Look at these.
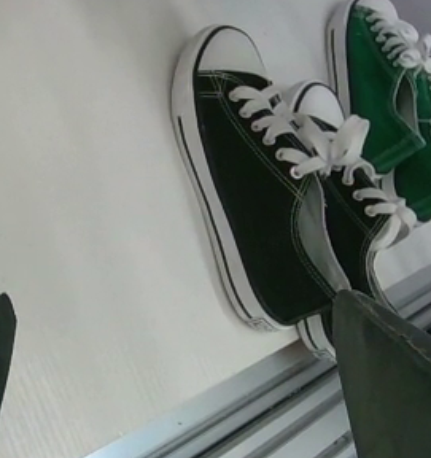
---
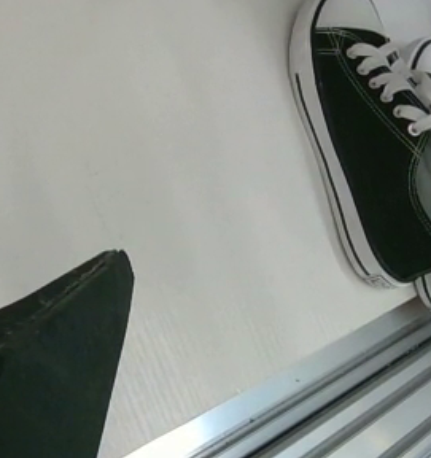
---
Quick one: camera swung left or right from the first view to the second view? left
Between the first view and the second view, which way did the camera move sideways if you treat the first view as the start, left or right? left
